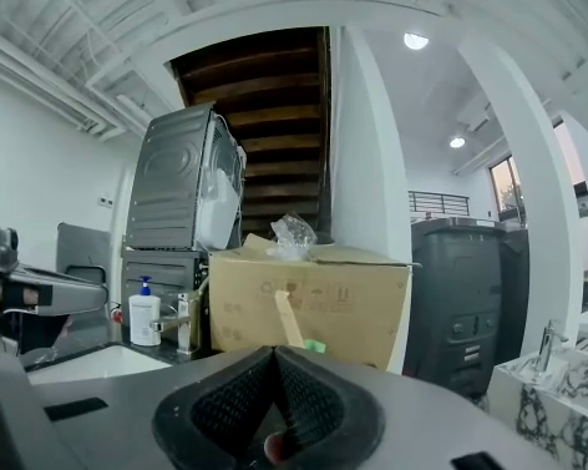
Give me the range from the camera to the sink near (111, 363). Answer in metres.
0.308 m

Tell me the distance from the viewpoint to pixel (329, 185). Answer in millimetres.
2441 mm

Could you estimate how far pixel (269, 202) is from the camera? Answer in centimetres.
243.4 cm

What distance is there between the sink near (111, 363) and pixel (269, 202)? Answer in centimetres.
226.9 cm

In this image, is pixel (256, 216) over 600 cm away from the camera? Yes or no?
No

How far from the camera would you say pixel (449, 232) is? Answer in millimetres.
748 mm

